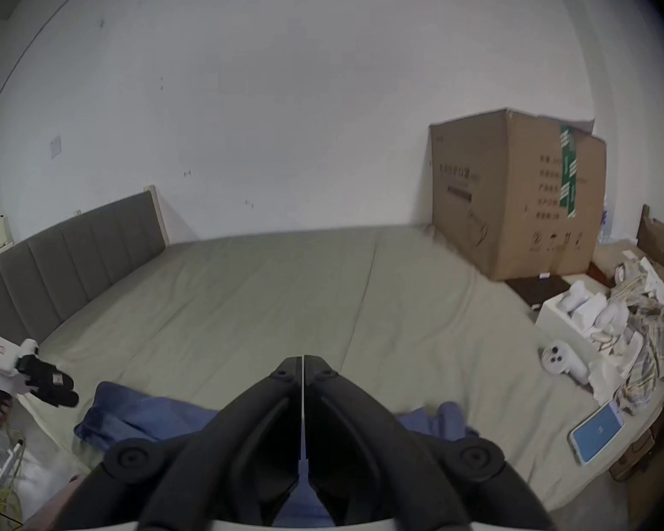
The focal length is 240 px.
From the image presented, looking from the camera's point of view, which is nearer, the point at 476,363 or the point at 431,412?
the point at 431,412

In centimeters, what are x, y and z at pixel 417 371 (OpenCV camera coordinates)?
(15.8, 19.1, 40.2)

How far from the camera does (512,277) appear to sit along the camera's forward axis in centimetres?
63.8

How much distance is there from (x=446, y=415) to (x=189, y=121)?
1.491m

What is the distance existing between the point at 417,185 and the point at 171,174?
131.6cm

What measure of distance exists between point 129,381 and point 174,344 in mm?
145

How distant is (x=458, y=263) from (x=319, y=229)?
2.264 feet

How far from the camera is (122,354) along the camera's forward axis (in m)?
0.423

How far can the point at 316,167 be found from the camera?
42.99 inches

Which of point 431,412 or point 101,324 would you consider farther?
point 101,324

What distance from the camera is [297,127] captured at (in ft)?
3.308

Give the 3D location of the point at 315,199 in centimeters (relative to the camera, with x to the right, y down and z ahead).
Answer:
(-7.8, -32.5, 116.0)

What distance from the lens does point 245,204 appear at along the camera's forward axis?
1.175m

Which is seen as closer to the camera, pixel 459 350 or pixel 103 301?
pixel 459 350

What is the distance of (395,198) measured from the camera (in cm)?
114.8

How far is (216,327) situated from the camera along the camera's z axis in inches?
21.18

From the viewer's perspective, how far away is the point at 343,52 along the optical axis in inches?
33.09

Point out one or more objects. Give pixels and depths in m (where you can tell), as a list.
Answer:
- shirt (144, 416): 0.283 m
- phone (596, 431)
